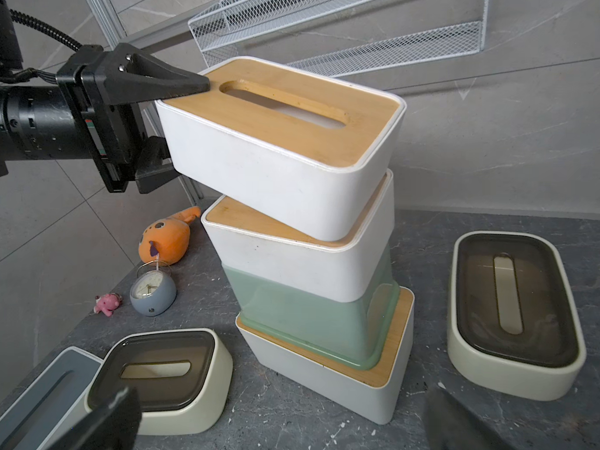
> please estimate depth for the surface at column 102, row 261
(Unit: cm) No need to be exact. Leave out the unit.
73
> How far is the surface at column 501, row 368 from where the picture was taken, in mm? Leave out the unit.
319
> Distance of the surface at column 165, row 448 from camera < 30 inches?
yes
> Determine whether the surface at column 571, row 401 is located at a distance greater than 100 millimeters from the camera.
yes
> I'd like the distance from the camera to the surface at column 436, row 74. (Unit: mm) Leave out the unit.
513
